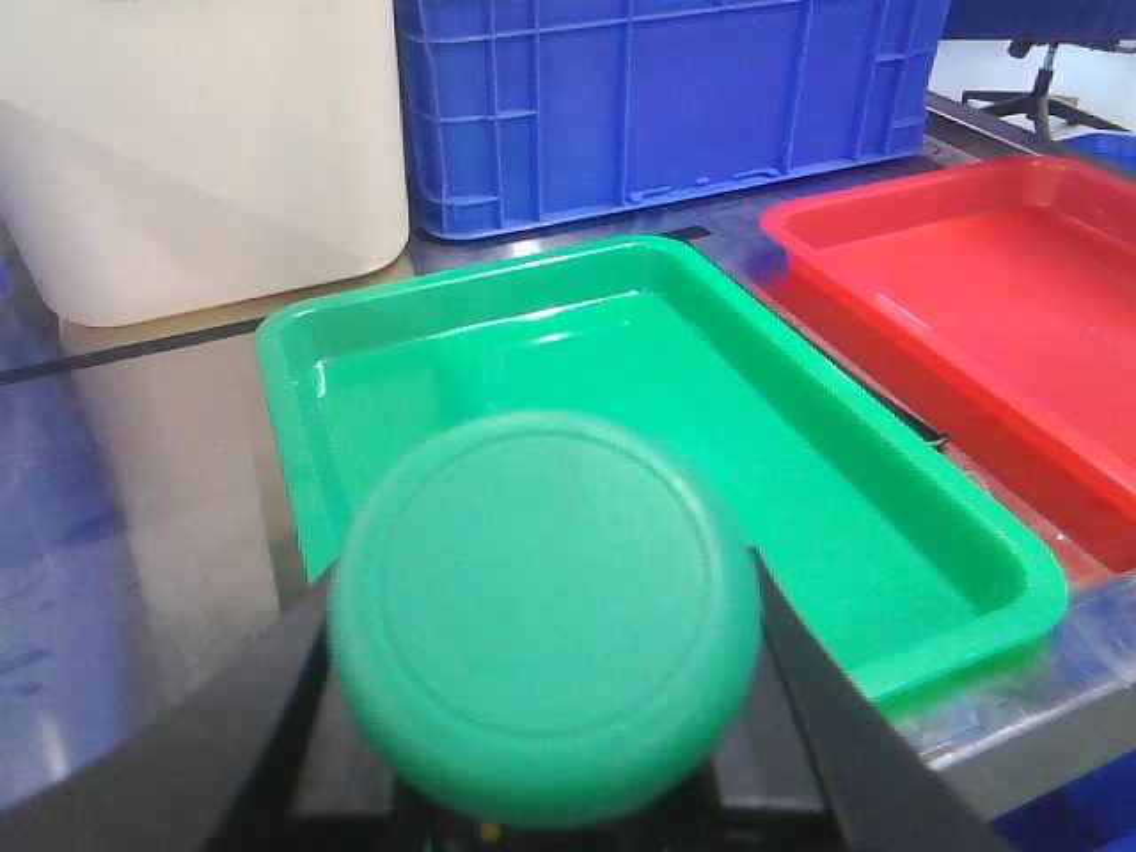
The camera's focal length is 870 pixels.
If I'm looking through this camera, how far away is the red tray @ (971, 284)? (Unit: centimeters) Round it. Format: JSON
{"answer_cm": 55}
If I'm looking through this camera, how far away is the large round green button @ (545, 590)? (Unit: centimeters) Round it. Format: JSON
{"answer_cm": 8}
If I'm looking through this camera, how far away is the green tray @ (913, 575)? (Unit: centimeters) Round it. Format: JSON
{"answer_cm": 36}
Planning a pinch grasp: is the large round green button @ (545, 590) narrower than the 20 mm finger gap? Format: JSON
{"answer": false}
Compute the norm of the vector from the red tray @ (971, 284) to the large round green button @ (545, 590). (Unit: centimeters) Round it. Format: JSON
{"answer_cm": 55}
